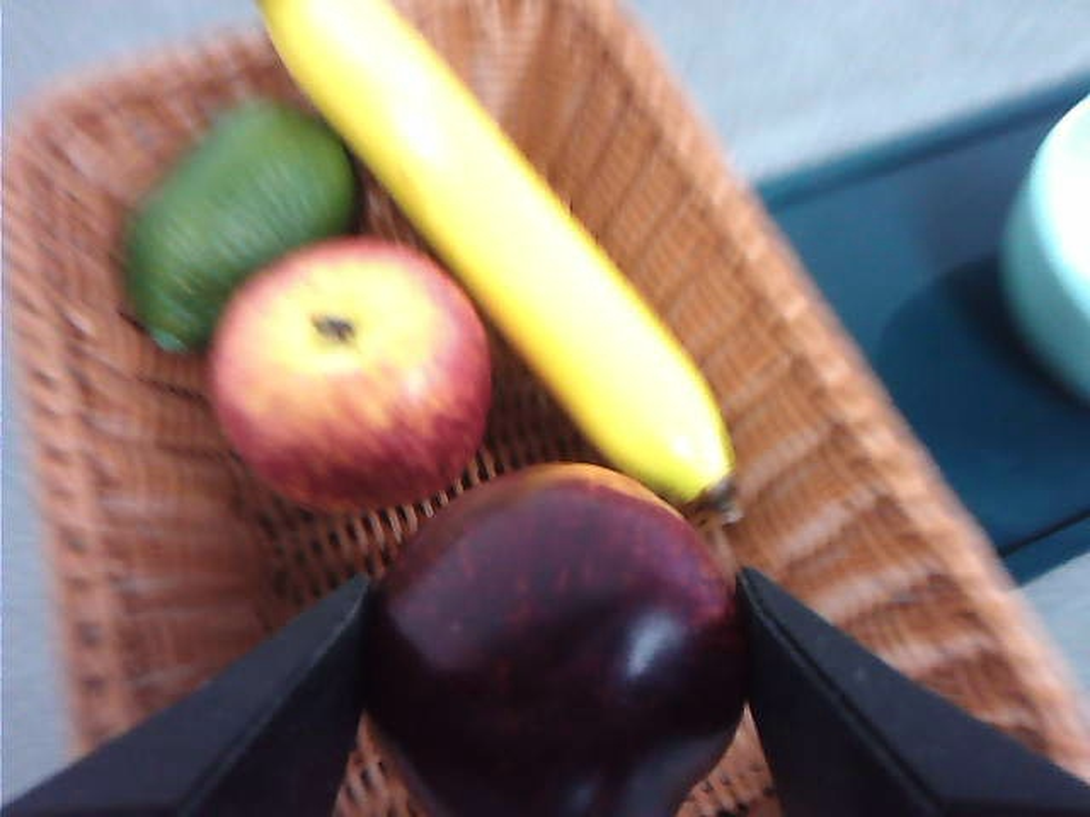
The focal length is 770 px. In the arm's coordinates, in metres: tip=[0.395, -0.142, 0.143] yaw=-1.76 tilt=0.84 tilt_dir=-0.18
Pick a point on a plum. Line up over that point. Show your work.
Plum: at (557, 639)
Going straight down, the gripper lands at: (563, 595)
Error right in the image ≈ 0.000 m
Error up in the image ≈ -0.010 m
Image right, in the arm's axes = (cos(yaw), sin(yaw)) = (cos(-1.76), sin(-1.76)) = (-0.188, -0.982)
Image up, in the arm's axes = (-sin(yaw), cos(yaw)) = (0.982, -0.188)
Move = error right × image right + error up × image up = 0.000 × (-0.188, -0.982) + (-0.010) × (0.982, -0.188) = (-0.010, 0.002) m
Goal = tip + move = (0.395, -0.142) + (-0.010, 0.002) = (0.385, -0.140) m
Distance to move = √((-0.010)² + 0.002²) = 0.010 m
Already lined up (within 0.02 m)? 0.010 < 0.02, so yes
